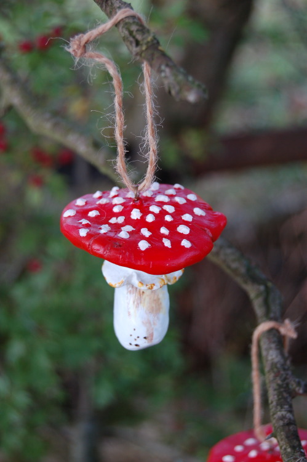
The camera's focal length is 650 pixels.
<question>Let me know the length of the brown twine string at pixel x=117, y=100.
A) 2.4 inches B) 4.4 inches C) 1.2 inches D) 0.7 inches</question>
<answer>A</answer>
<question>The hanging mushroom ornament at pixel x=139, y=225 less wide than 4 inches?
A) Yes B) No</question>
<answer>A</answer>
<question>check: width of the white mushroom stem at pixel x=139, y=305 < 0.4 inches?
A) Yes B) No</question>
<answer>B</answer>
